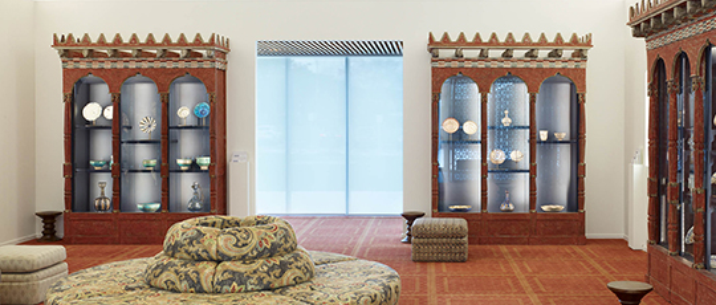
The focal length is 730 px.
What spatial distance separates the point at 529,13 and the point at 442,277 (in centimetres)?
476

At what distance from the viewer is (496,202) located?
1048cm

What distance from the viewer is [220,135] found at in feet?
37.7

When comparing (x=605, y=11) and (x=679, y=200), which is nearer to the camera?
(x=679, y=200)

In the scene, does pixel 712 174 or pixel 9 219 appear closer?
pixel 712 174

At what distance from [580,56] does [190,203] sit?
6.14 metres

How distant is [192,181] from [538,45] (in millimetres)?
5495

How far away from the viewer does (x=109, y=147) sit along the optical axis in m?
11.5

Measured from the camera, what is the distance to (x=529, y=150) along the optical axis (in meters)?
10.3

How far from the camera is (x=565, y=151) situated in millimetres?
10337

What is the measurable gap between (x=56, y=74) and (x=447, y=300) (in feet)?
25.6

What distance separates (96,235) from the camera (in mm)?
11303

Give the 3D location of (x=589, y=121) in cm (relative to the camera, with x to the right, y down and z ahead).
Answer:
(355, -48, 1088)

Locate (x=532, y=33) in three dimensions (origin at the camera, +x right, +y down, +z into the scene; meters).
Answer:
(2.68, -1.82, 10.99)

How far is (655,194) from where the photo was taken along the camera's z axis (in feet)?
23.1

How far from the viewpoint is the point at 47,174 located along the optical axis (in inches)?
475

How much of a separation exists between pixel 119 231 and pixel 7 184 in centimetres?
174

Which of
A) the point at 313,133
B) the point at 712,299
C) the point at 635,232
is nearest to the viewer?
the point at 712,299

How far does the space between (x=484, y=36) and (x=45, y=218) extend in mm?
7050

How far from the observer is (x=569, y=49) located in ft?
33.3

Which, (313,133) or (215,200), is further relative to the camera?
(313,133)

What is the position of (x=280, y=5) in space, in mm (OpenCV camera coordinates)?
(-1161, -2273, 11621)

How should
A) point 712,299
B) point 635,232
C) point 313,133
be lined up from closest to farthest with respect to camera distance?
1. point 712,299
2. point 635,232
3. point 313,133
